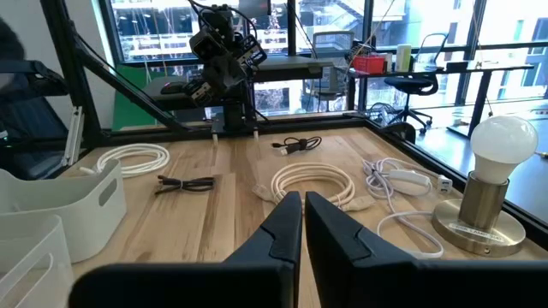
1. If the image were rotated 180 degrees, which side would the white bulb be on, left or right? Answer in JSON.
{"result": "left"}
2. Suppose the lamp gets bumped rightward in the photo. Does that move it toward the centre? Answer in JSON.
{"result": "no"}
3. If the white handled bin near (84, 199) were shoved to the right across the picture, would it head toward the edge or the middle? Answer in JSON.
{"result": "the middle"}
